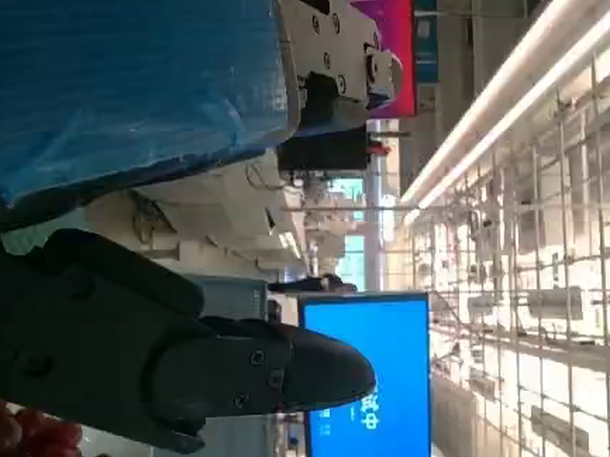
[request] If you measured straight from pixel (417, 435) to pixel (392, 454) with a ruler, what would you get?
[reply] 0.08 meters.
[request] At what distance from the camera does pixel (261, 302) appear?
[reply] 1.15 meters.
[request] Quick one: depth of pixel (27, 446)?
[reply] 0.27 meters.
